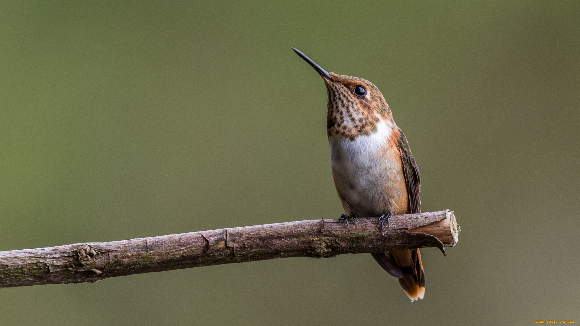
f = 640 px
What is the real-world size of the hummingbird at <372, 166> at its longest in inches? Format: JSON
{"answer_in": 3.1}
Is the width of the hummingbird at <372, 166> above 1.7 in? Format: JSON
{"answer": false}
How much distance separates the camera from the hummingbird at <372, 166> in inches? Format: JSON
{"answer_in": 6.8}
